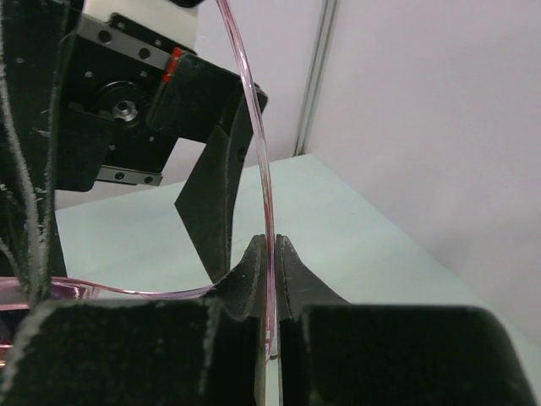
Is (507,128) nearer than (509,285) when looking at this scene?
Yes

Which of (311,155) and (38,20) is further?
(311,155)

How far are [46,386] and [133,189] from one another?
2.826 ft

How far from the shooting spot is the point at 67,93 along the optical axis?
0.175 metres

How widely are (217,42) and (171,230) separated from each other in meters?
0.429

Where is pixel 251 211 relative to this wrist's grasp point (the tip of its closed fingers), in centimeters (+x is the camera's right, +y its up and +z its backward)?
(-5.3, 0.4, -64.0)

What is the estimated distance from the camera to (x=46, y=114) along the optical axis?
139mm

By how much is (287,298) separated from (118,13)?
0.169 meters

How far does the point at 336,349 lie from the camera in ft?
0.104

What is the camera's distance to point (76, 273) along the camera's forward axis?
1.945 feet

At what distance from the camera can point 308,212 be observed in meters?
0.813

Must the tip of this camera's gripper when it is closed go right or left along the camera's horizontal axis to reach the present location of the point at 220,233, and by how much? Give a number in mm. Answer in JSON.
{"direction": "left", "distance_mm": 32}

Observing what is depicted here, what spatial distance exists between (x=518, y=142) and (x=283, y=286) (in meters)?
0.640

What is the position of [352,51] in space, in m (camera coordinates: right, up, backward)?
(0.193, 0.380, -0.808)

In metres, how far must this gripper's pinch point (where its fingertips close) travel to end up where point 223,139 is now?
0.091

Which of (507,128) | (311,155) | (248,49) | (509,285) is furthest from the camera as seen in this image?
(311,155)

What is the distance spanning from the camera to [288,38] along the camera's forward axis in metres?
0.823

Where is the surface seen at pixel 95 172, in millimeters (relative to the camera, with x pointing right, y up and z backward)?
(-108, 20, -199)

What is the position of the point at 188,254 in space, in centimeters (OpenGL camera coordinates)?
(-17.1, -9.7, -66.1)

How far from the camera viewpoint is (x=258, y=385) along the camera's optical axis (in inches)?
2.80

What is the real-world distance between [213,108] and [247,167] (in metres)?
0.760

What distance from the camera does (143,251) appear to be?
65.2 cm

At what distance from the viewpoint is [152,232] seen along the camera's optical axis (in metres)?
0.696

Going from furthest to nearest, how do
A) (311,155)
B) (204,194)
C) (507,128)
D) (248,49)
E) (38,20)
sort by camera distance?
(311,155) → (248,49) → (507,128) → (204,194) → (38,20)

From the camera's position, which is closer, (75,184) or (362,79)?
(75,184)

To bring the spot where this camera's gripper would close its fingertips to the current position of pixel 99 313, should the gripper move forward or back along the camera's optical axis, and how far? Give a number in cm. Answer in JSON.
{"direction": "back", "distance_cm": 11.5}
